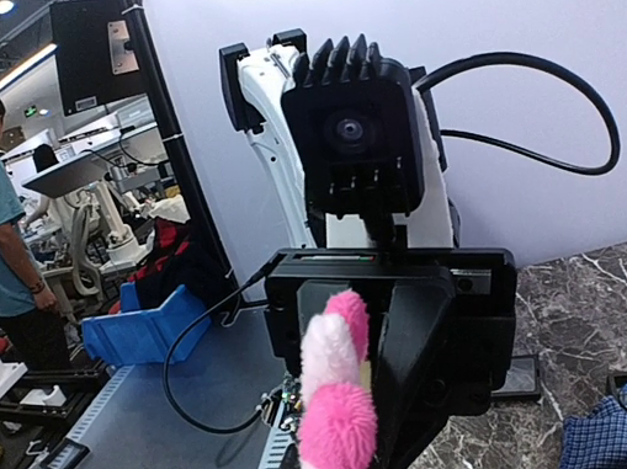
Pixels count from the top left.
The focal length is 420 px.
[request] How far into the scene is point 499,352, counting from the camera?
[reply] 14.6 cm
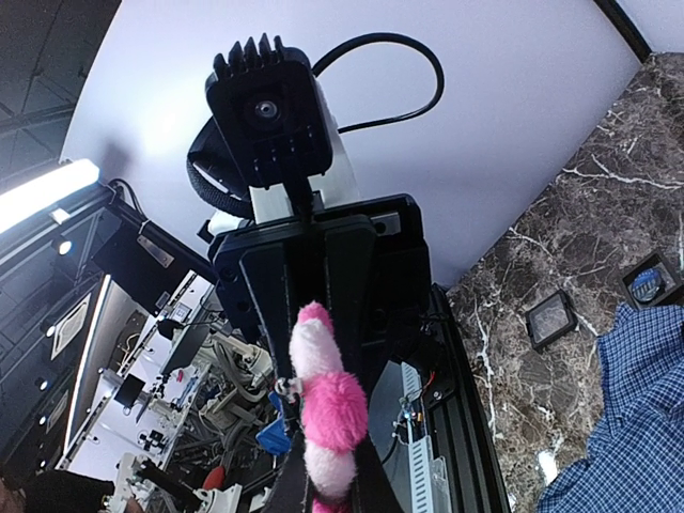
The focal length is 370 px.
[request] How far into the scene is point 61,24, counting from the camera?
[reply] 172.4 cm
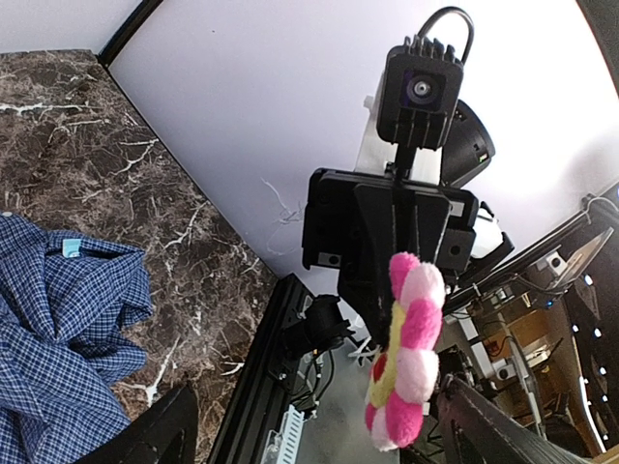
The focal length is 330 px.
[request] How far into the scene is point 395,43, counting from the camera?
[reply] 56.7 cm
